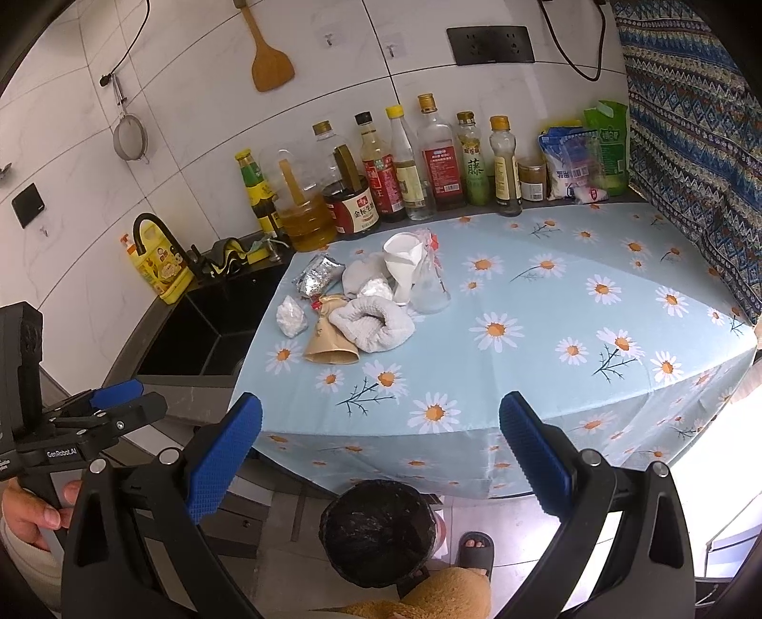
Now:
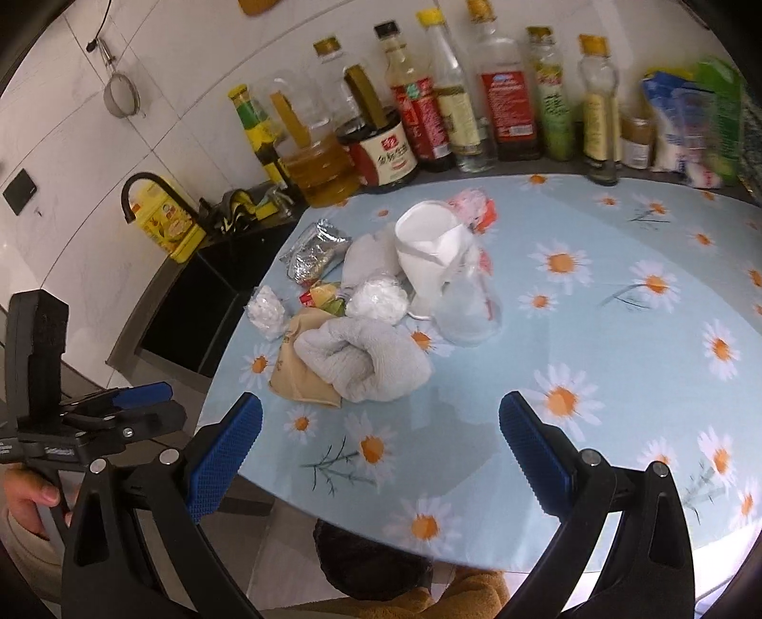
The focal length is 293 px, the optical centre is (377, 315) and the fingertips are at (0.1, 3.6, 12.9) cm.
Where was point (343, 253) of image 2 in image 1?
[339, 275]
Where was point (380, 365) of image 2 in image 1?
[389, 317]
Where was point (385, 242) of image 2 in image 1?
[372, 263]
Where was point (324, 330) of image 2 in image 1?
[349, 306]
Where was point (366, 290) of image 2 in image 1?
[369, 284]
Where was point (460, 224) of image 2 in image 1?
[421, 243]
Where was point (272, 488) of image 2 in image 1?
[314, 429]
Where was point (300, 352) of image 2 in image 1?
[334, 321]
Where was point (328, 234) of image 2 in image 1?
[329, 261]
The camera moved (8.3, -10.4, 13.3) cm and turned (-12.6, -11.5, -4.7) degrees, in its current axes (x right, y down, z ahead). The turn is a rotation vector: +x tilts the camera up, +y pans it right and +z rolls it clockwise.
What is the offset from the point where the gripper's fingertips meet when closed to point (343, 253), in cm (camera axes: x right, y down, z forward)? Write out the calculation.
Same point in image 1: (339, 275)
Lens distortion: small
With the camera's turn undone = (339, 275) rotated by (12.6, 11.5, 4.7) degrees = (404, 206)
Disparity in x = 404 - 343 = 61 px
Pixels from centre = 404 - 377 = 27 px
Depth = (focal length * move right - pixels from centre * move ahead) / disparity = (293 * 8.3 - 27 * 13.3) / 61 = (2431.9 - 359.1) / 61 = 2072.8 / 61 = 34.0 cm
Right of the camera ~ -4.1 cm
Down from the camera ~ -7.3 cm
Offset = (right, down, depth) - fingertips = (-4.1, -7.3, 34.0) - (0.1, 3.6, 12.9) = (-4.2, -10.9, 21.1) cm
Between the fingers? no
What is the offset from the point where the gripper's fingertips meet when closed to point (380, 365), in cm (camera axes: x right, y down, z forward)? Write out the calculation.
Same point in image 1: (389, 317)
Lens distortion: small
With the camera's turn undone = (389, 317) rotated by (12.6, 11.5, 4.7) degrees = (453, 254)
Disparity in y = 254 - 365 = -111 px
Pixels from centre = 254 - 315 = -61 px
Depth = (focal length * move down - pixels from centre * move ahead) / disparity = (293 * (-10.4) - (-61) * 13.3) / (-111) = (-3047.2 - (-811.3)) / (-111) = -2235.9 / (-111) = 20.1 cm
Right of the camera = (x - centre x) * depth / focal length = (380 - 377) * 20.1 / 293 = 0.2 cm
Down from the camera = (y - centre y) * depth / focal length = (365 - 315) * 20.1 / 293 = 3.4 cm
Offset = (right, down, depth) - fingertips = (0.2, 3.4, 20.1) - (0.1, 3.6, 12.9) = (0.1, -0.2, 7.2) cm
Between the fingers? no
